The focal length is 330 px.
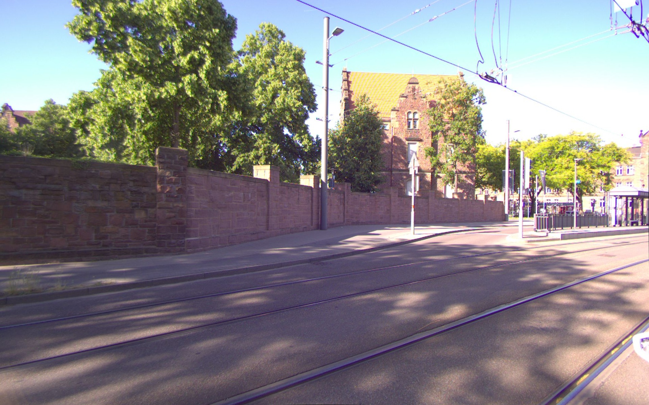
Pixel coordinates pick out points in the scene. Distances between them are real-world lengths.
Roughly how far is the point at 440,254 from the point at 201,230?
23.8 ft

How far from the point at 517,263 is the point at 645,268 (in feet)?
9.38

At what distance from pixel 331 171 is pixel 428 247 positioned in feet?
45.2

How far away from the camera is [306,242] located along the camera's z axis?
1149cm

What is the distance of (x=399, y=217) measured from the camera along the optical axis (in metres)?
25.2

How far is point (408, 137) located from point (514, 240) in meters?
30.6

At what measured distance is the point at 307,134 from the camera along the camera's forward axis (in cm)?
3238

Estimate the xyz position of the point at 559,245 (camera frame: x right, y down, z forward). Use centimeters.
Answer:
(938, 156, 1340)

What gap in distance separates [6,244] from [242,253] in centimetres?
500

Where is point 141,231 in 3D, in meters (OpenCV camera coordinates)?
(-4.79, 0.66, 8.60)

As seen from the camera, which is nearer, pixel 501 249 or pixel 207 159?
pixel 501 249

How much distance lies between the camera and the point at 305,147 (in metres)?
33.6

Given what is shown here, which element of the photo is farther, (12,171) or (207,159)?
(207,159)

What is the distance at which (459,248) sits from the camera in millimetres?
11723

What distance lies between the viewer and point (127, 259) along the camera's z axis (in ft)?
26.1

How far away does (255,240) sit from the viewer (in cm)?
1147

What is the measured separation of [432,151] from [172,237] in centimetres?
3581

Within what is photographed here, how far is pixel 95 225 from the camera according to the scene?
8060mm

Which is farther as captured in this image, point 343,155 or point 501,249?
point 343,155

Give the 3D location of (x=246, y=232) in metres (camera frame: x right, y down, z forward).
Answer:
(-2.79, 0.90, 11.60)

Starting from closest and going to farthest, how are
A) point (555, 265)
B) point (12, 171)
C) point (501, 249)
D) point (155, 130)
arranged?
point (12, 171) < point (555, 265) < point (501, 249) < point (155, 130)

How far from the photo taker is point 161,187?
28.8 feet

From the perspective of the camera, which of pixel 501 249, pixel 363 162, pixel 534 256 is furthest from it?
pixel 363 162
